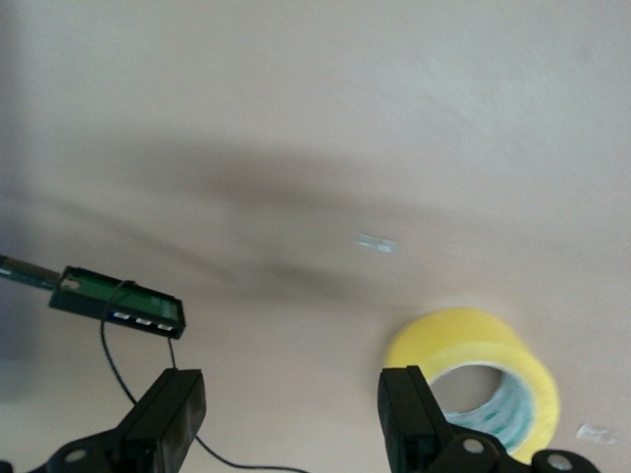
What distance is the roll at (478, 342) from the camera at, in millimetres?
263 mm
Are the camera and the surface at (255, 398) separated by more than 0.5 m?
no
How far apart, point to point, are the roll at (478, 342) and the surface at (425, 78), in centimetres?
18 cm
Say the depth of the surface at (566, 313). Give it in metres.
0.29 m
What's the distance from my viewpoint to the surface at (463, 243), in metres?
0.28 m
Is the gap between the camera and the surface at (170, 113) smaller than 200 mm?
no
